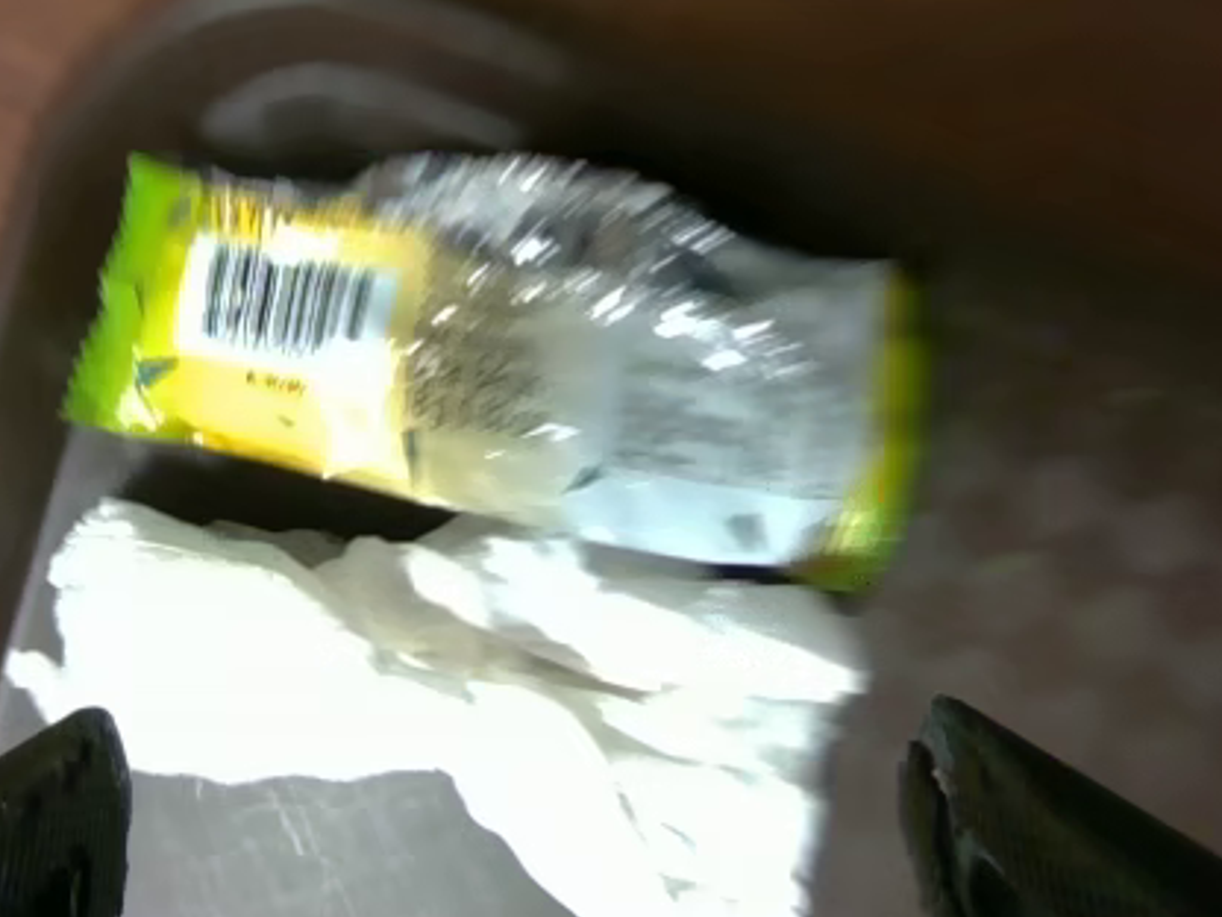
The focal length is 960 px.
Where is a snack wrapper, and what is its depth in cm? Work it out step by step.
Pixel: (480, 336)
Edge pixels: (113, 247), (915, 425)
Apparent size = sqrt((915 - 113)^2 + (425 - 247)^2) = 822 px
Actual size ≈ 12.8 cm
Depth = focal length * actual size / apparent size = 960 * 12.8 / 822 = 14.9 cm
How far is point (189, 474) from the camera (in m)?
0.170
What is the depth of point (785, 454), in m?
0.139
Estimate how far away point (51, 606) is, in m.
0.171
